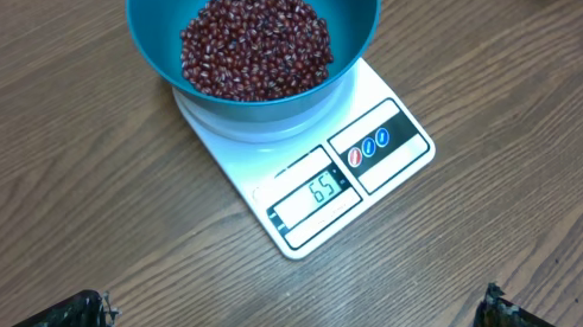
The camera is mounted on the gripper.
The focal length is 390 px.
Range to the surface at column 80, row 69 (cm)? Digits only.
35.6
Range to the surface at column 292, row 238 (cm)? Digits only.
28.6
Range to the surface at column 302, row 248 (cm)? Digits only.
28.5
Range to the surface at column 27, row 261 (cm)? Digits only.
29.5
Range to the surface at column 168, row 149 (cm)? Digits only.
32.9
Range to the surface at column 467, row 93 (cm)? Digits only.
35.0
